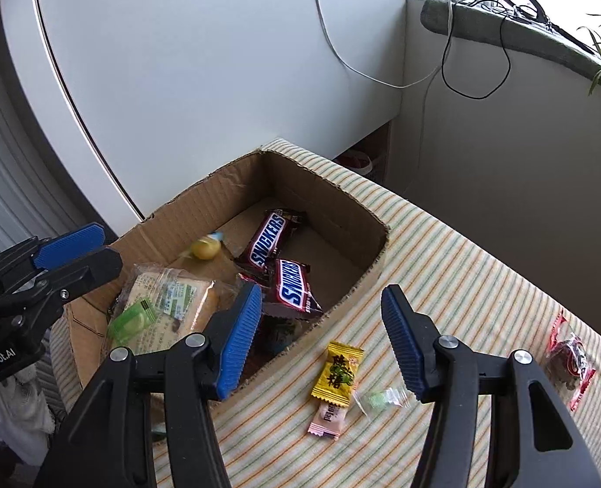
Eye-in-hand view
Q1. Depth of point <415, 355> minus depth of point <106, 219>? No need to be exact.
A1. -0.19 metres

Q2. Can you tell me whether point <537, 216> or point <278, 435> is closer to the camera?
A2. Point <278, 435>

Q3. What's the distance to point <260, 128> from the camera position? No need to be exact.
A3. 0.36 metres

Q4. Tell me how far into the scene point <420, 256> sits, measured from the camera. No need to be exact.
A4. 0.23 metres

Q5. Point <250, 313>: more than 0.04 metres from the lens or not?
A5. Yes

